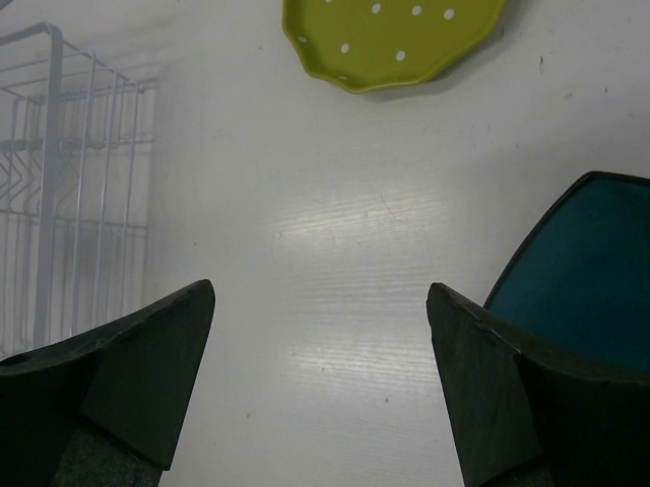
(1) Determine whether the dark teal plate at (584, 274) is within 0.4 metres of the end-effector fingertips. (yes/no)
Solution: Yes.
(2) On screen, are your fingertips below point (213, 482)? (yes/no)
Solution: No.
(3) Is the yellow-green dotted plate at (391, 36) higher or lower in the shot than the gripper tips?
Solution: Higher.
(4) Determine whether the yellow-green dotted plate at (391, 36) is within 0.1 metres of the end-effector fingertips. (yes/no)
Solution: No.
